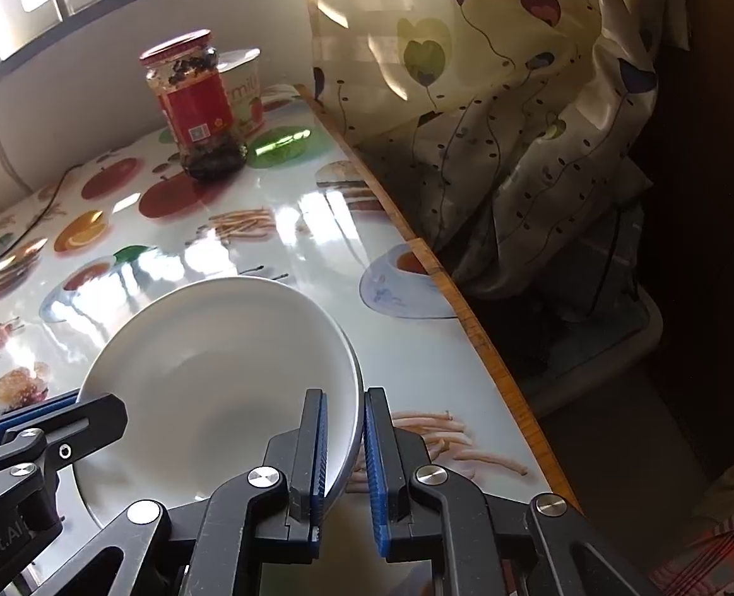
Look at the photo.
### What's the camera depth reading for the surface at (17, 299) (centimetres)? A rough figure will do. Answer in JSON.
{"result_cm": 26}

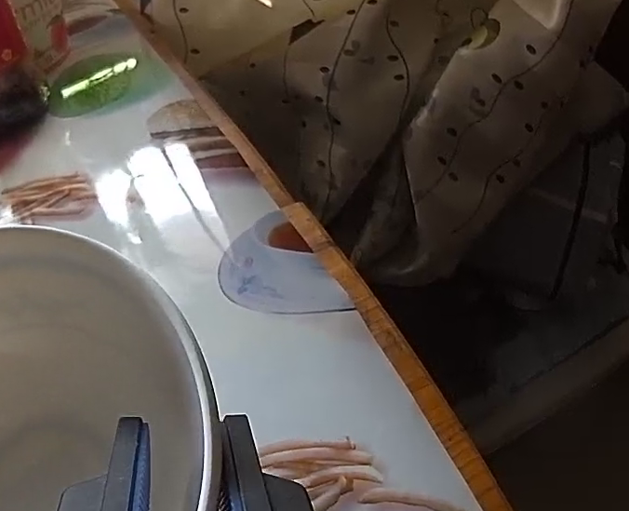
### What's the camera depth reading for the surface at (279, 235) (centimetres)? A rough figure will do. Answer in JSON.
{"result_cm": 24}

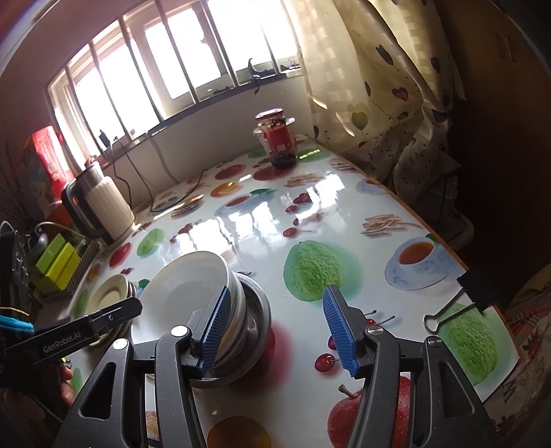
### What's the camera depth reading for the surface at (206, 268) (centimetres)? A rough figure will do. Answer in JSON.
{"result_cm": 17}

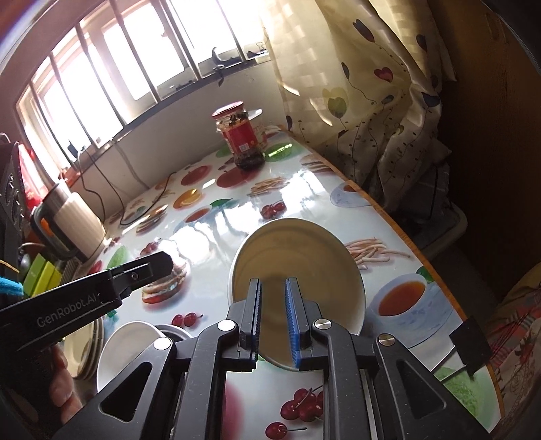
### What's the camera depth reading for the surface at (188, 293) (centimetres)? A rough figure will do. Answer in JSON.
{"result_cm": 24}

